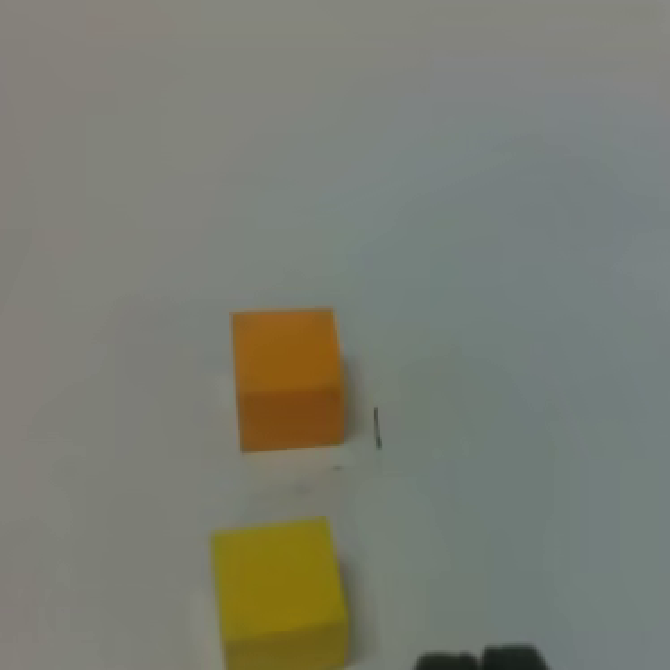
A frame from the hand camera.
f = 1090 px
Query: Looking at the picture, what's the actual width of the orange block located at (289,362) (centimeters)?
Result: 4.0 centimeters
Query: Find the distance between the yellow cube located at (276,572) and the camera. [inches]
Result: 14.4 inches
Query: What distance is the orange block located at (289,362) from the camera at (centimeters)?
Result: 42.0 centimeters
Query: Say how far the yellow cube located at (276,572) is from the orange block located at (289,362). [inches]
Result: 3.6 inches
